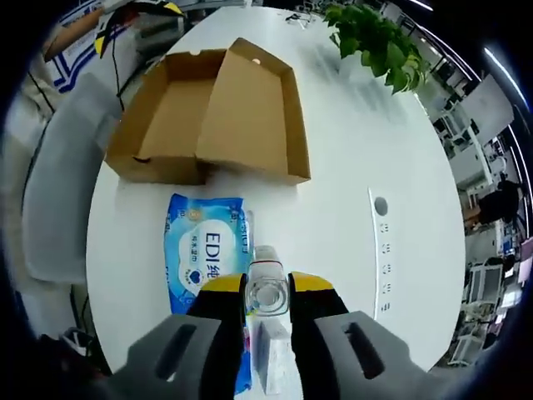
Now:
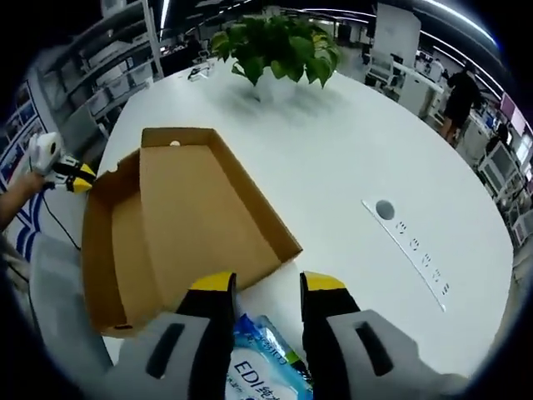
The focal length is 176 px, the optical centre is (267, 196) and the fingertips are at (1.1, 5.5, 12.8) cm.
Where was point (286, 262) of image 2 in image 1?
[294, 179]
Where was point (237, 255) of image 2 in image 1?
[262, 155]
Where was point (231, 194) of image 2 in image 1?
[280, 119]
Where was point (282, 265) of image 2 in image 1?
[286, 185]
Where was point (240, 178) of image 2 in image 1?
[295, 112]
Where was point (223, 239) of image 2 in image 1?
[261, 140]
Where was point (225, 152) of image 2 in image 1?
[293, 90]
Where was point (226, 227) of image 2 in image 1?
[267, 135]
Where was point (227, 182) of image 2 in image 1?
[282, 110]
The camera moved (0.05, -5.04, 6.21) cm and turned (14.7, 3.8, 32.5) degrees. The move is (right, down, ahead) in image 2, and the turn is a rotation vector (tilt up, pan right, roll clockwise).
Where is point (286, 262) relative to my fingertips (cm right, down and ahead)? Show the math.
In image 1: (294, 179)
Lens distortion: small
With the camera's turn undone = (294, 179) rotated by (-14.7, -3.8, -32.5) degrees = (282, 213)
Parallax in y = 213 - 262 = -49 px
Pixels from centre = 213 - 196 = 17 px
Depth = (focal length * move down - pixels from centre * move ahead) / parallax = (176 * (-5.04) - 17 * 6.21) / (-49) = (-887.04 - 105.57) / (-49) = -992.61 / (-49) = 20.3 cm
Right of the camera ≈ 2.4 cm
Down from the camera ≈ 7.9 cm
Offset = (right, down, depth) - fingertips = (2.4, 7.9, 20.3) - (1.1, 5.5, 12.8) = (1.3, 2.4, 7.5) cm
Between the fingers? no
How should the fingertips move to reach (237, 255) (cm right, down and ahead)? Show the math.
In image 1: (262, 155)
Lens distortion: too large to triangulate
Estimated depth ≈ 20.2 cm
Right of the camera ≈ -3.6 cm
Down from the camera ≈ 7.1 cm
Offset = (right, down, depth) - fingertips = (-3.6, 7.1, 20.2) - (1.1, 5.5, 12.8) = (-4.7, 1.6, 7.4) cm
Between the fingers? no
